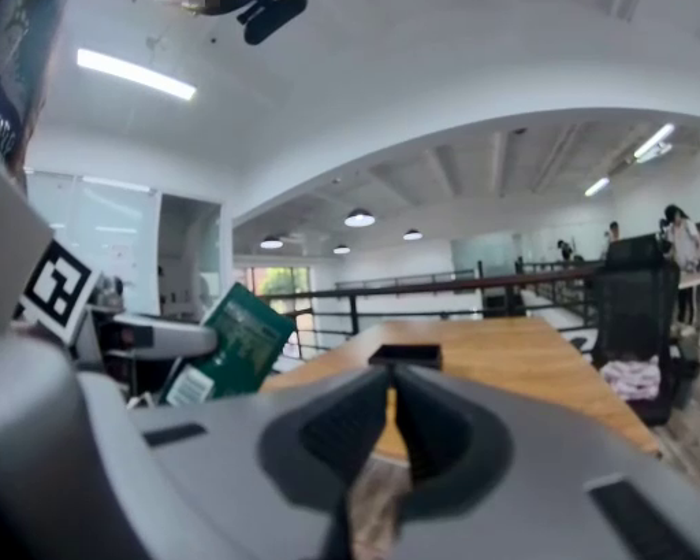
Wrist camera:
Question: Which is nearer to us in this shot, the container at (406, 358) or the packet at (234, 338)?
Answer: packet

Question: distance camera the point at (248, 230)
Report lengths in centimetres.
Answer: 615.6

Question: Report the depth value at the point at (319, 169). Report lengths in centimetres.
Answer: 195.2

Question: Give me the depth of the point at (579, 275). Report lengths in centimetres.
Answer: 80.0

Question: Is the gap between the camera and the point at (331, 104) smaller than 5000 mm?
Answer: yes

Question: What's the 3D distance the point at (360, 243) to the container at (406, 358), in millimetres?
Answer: 7063

